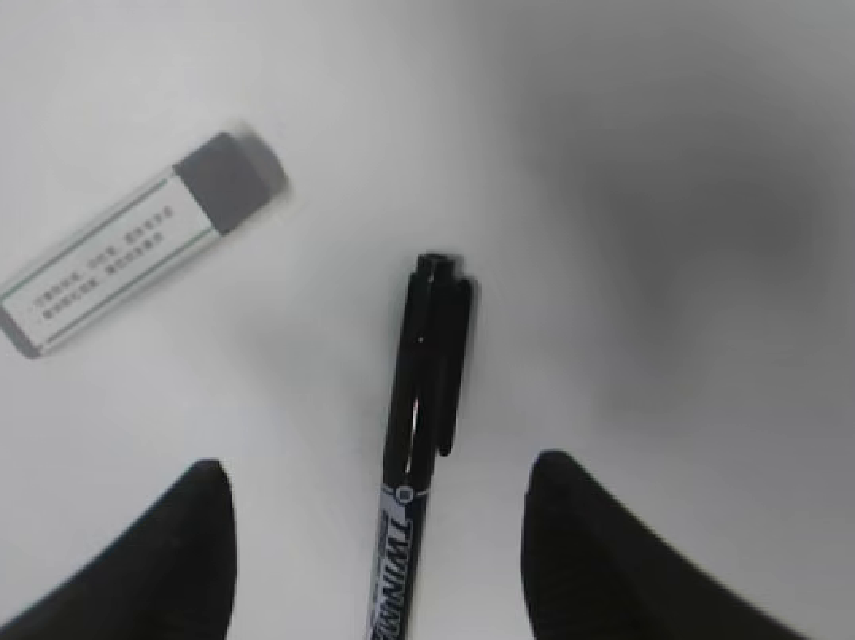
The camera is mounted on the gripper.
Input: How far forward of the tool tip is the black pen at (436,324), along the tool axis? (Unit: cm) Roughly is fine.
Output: I'd say 4 cm.
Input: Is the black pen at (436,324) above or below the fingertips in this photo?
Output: The black pen at (436,324) appears above the fingertips in the photo.
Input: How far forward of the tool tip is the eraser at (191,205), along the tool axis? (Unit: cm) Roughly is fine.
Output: I'd say 5 cm.
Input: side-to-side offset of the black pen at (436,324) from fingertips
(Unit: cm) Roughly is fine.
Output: Roughly 1 cm right for the black pen at (436,324).
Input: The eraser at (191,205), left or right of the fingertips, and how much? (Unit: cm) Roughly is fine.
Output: Should be 4 cm left.
